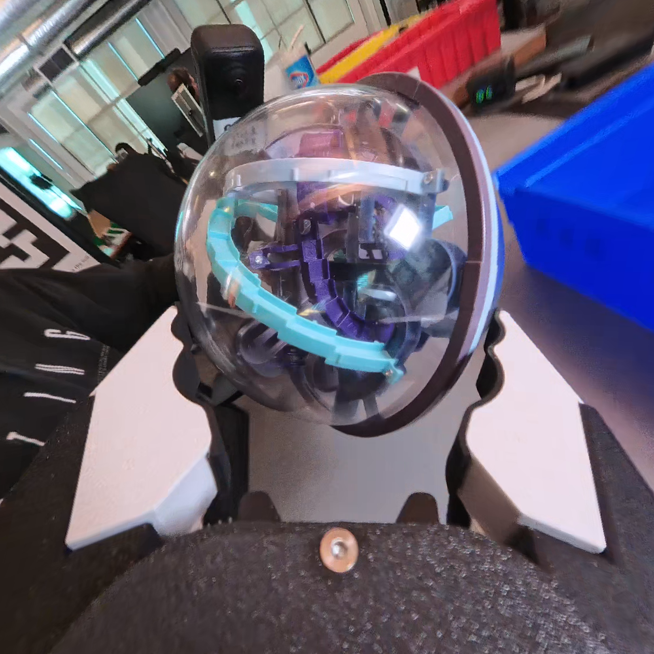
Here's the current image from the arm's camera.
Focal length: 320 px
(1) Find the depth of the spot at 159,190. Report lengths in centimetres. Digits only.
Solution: 128.7
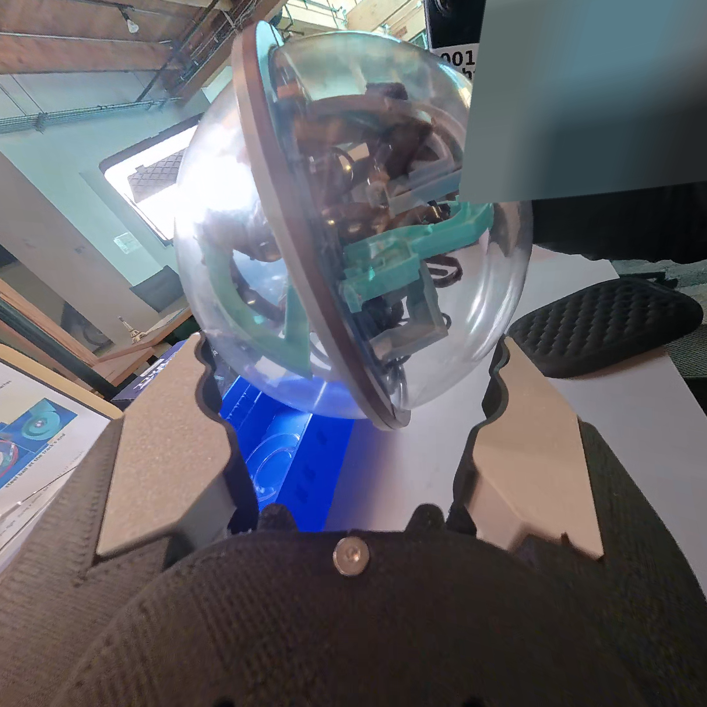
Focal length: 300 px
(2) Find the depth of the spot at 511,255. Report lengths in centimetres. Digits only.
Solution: 9.5
